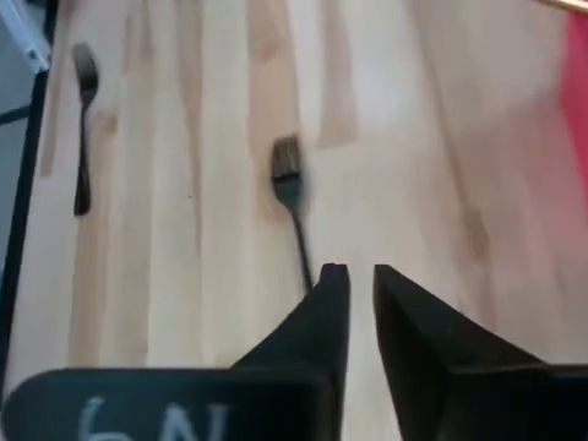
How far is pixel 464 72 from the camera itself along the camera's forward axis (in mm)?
261

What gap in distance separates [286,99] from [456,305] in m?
0.196

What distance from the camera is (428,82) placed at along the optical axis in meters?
0.269

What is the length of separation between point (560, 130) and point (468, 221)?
3.10 inches

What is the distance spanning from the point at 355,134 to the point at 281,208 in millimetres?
75

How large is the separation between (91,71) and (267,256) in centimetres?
28.7

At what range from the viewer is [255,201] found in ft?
0.978

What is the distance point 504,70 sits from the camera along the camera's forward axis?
251mm

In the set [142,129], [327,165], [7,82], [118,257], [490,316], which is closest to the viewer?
[490,316]

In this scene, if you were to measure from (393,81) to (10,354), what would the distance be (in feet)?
1.235

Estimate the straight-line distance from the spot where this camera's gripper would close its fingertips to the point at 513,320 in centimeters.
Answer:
15.0

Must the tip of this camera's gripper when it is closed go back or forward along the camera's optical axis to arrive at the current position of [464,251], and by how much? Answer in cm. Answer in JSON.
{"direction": "forward", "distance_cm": 12.3}

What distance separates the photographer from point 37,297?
35.7 cm

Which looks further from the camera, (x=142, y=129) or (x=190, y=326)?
(x=142, y=129)

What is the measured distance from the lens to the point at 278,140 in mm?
304

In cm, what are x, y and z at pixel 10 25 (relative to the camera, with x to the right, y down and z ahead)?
(-29.1, -20.2, 43.5)

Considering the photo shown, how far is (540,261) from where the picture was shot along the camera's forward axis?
0.213 metres

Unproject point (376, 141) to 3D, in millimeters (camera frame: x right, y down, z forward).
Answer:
(58, -55, 273)

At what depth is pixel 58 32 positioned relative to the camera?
458 mm

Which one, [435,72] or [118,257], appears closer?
[435,72]

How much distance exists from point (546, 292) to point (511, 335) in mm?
31

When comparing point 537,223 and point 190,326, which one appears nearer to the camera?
point 537,223

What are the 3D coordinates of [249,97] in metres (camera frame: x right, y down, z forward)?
(-0.035, -0.100, 0.327)

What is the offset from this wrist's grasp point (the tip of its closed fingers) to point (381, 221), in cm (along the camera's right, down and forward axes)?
(3.7, -1.7, 14.8)

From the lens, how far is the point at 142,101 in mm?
375

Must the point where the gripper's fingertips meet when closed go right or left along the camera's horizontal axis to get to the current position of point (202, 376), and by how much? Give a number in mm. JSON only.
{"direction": "left", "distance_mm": 28}

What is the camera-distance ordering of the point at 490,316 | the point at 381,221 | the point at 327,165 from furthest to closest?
the point at 327,165 > the point at 381,221 > the point at 490,316
